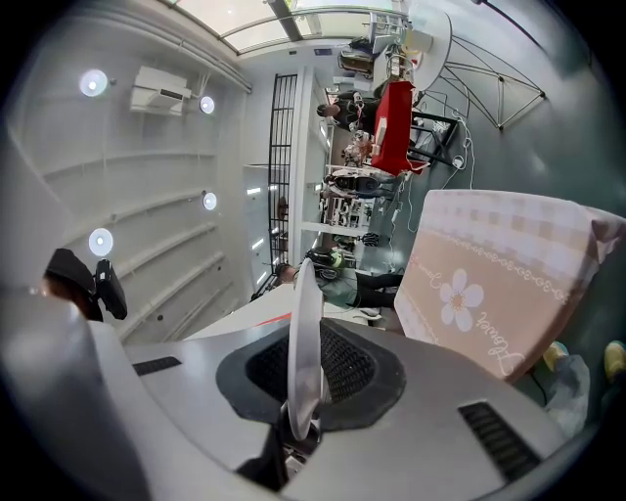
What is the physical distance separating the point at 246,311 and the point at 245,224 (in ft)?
14.53

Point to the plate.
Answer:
(301,324)

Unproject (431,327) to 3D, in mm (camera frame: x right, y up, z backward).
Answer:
(407, -283, -396)

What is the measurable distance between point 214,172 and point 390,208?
256.76 inches

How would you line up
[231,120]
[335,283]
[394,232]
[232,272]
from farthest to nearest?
[232,272] → [231,120] → [394,232] → [335,283]

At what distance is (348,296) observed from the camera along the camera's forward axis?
1.41m

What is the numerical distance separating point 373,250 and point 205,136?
6.93 meters

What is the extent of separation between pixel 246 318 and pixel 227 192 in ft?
17.26

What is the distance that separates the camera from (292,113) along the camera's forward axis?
147.76 inches

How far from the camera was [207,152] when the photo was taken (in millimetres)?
4278

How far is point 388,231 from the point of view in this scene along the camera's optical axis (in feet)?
9.32

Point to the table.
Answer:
[489, 295]

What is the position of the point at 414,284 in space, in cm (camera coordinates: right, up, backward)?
(44.9, -17.3, -58.4)

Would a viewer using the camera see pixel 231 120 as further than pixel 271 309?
Yes

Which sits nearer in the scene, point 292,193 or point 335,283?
point 335,283

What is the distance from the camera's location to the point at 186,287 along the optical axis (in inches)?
180.83

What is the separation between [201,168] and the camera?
14.479ft

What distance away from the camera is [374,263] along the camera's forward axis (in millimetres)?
3580

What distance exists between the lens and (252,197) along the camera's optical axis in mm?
7040
